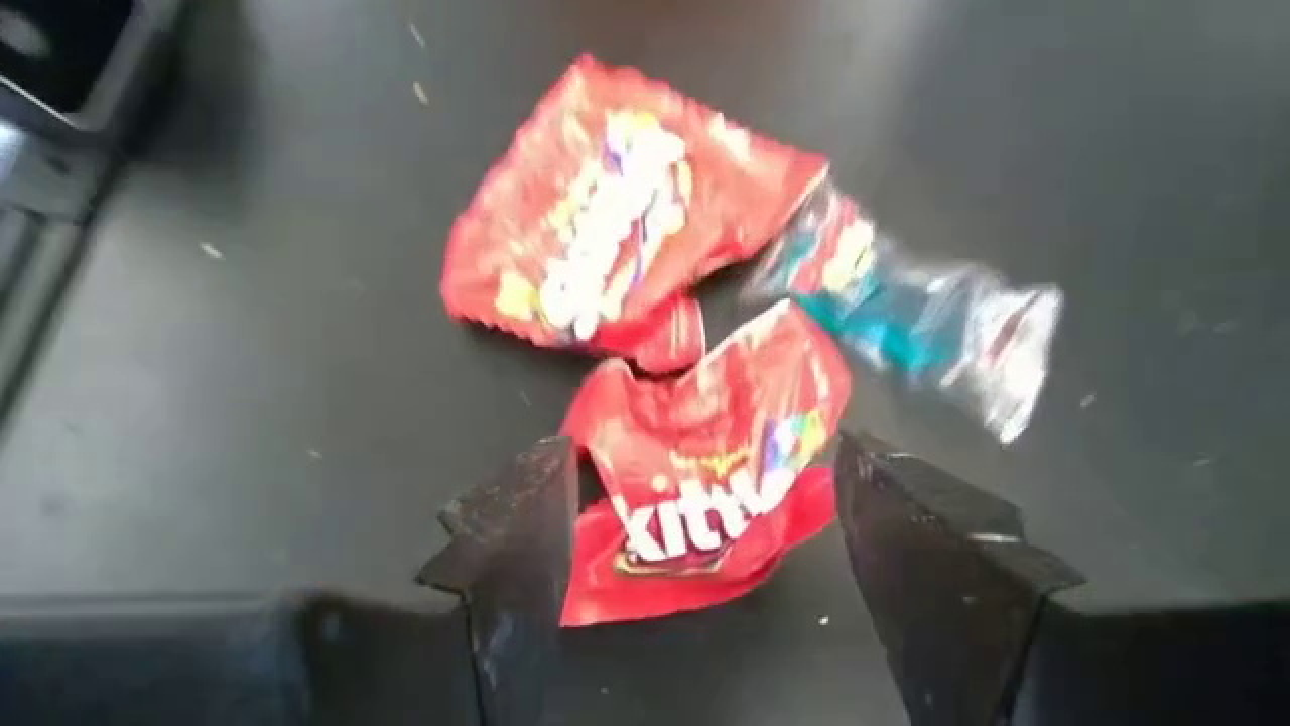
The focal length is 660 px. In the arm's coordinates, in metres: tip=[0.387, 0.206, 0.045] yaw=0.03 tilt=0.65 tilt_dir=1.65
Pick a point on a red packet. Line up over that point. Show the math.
Red packet: at (696, 495)
Where the gripper would land: (698, 485)
Gap right in the image ≈ 0.000 m
Gap up in the image ≈ -0.002 m
Image right, in the arm's axes = (cos(yaw), sin(yaw)) = (cos(0.03), sin(0.03)) = (1.000, 0.030)
Image up, in the arm's axes = (-sin(yaw), cos(yaw)) = (-0.030, 1.000)
Move = gap right × image right + gap up × image up = 0.000 × (1.000, 0.030) + (-0.002) × (-0.030, 1.000) = (0.000, -0.002) m
Goal = tip + move = (0.387, 0.206) + (0.000, -0.002) = (0.387, 0.204) m
Length of the move = √(0.000² + (-0.002)²) = 0.002 m
Already lined up (within 0.02 m)? 0.002 < 0.02, so yes
